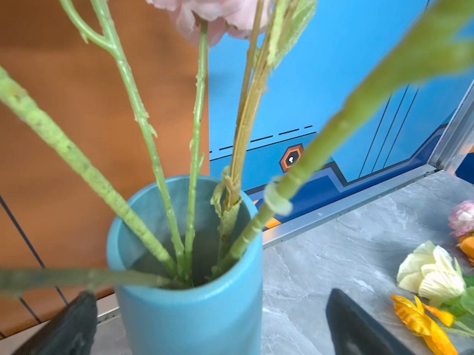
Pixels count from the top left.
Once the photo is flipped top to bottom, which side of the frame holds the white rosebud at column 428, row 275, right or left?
right
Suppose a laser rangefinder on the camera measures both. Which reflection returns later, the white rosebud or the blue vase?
the white rosebud
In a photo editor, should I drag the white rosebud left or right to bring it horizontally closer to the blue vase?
left
